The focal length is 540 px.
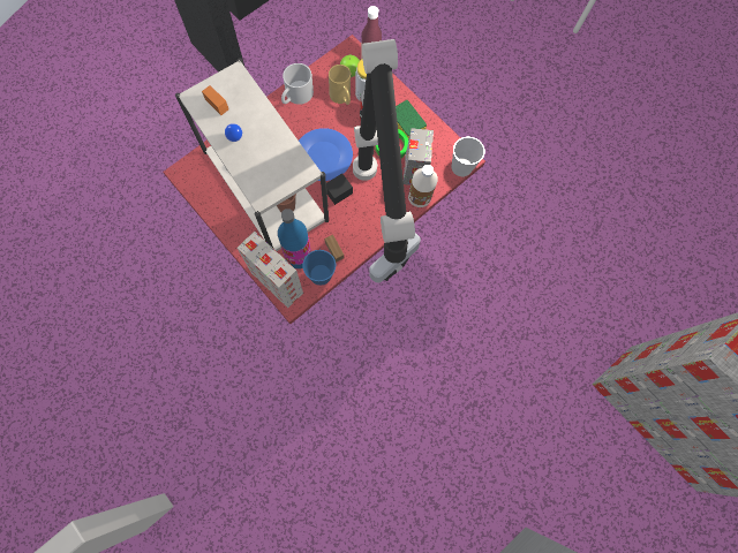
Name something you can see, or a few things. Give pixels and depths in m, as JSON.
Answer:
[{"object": "mug", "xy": [339, 90], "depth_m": 1.621}, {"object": "cup", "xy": [319, 266], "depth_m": 1.527}, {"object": "block", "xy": [215, 100], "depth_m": 1.299}]

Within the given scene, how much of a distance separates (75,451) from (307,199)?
1.595 m

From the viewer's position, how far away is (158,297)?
8.018 feet

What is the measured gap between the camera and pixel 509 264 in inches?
100.68

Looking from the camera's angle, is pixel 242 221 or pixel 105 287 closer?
pixel 242 221

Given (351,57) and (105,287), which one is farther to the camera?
(105,287)

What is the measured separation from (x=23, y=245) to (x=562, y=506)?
105.38 inches

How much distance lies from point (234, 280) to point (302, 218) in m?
1.042

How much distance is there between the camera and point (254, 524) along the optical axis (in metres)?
2.191

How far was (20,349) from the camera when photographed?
2.349 meters

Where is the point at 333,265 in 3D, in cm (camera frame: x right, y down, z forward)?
(-9.5, -3.0, 146.0)

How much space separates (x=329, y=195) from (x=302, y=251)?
0.249 meters

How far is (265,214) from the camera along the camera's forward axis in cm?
155.2

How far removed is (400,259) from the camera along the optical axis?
1213 millimetres

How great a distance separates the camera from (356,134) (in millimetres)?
1409

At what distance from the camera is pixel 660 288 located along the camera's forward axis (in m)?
2.552

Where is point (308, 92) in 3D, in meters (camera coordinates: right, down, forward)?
(-0.185, -0.562, 1.646)

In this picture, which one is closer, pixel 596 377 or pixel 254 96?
pixel 254 96
